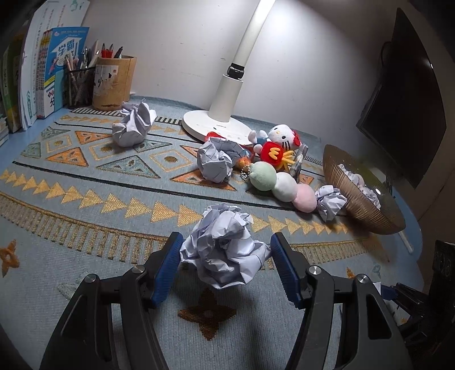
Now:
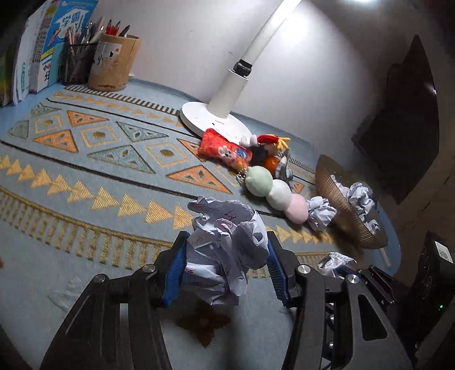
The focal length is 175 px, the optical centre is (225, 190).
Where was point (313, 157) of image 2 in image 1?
[320, 149]
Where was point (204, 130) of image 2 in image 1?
[205, 135]
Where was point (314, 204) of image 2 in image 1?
[323, 192]
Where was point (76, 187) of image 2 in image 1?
[87, 195]
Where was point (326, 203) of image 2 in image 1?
[337, 193]
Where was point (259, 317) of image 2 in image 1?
[268, 310]
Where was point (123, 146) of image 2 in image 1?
[129, 157]
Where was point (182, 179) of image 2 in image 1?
[186, 181]
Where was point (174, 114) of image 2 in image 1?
[177, 124]
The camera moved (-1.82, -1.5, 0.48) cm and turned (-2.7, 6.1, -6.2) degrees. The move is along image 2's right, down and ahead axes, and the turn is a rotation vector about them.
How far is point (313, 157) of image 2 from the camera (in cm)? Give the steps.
Same point in image 1: (320, 149)
Lens distortion: too large to triangulate
Estimated depth ≈ 52.9 cm
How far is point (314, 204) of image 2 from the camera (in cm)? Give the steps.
Same point in image 1: (323, 192)
Lens distortion: too large to triangulate
Estimated depth ≈ 25.4 cm
